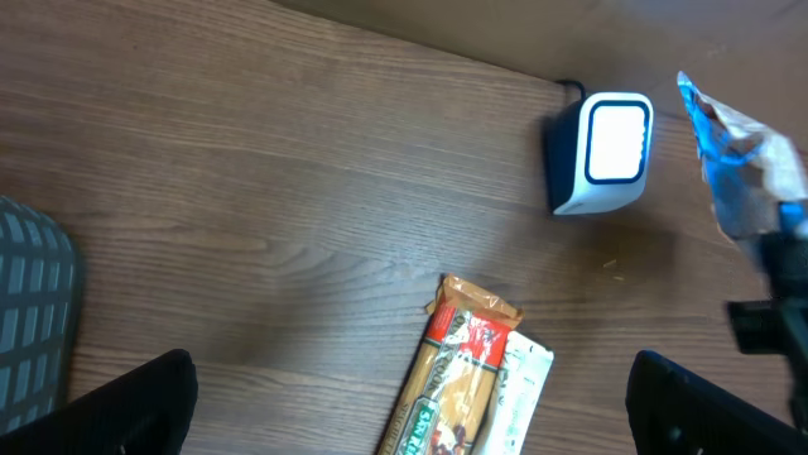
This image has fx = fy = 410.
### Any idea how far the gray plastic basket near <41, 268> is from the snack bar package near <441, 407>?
approximately 34.9 centimeters

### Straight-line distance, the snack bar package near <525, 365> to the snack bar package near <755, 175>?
approximately 26.2 centimeters

